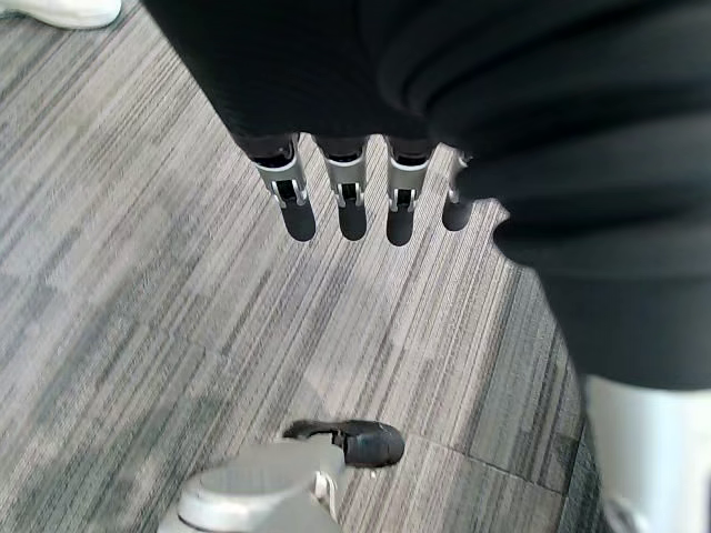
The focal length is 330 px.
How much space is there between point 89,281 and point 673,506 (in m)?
0.663

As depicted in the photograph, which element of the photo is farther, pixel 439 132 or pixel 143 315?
pixel 143 315

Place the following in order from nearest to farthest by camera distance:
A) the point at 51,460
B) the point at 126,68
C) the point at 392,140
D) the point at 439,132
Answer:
the point at 439,132 → the point at 392,140 → the point at 51,460 → the point at 126,68

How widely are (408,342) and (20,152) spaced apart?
0.699 metres

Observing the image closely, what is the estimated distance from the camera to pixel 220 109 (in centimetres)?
8.3

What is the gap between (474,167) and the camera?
6.6cm

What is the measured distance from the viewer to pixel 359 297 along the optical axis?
22.35 inches

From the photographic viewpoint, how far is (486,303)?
593 millimetres

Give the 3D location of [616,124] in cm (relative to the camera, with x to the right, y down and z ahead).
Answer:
(3.6, -2.2, 4.8)

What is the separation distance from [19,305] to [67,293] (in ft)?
0.216

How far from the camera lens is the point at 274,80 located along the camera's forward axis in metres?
0.072

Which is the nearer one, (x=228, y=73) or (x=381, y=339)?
(x=228, y=73)

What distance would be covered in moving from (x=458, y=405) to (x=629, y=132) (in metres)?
0.562

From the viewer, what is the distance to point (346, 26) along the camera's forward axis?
0.060 m

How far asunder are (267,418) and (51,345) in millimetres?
331

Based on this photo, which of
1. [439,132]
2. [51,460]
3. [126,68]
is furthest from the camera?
[126,68]

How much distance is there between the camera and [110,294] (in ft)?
1.695

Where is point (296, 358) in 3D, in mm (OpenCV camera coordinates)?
(-110, 129, 534)

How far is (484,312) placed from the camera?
0.589 metres

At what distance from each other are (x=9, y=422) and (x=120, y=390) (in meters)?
0.148

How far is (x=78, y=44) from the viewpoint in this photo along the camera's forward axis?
0.586 metres

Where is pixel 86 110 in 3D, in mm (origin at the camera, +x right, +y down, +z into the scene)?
(-472, -282, 566)

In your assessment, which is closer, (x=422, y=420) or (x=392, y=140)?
(x=392, y=140)
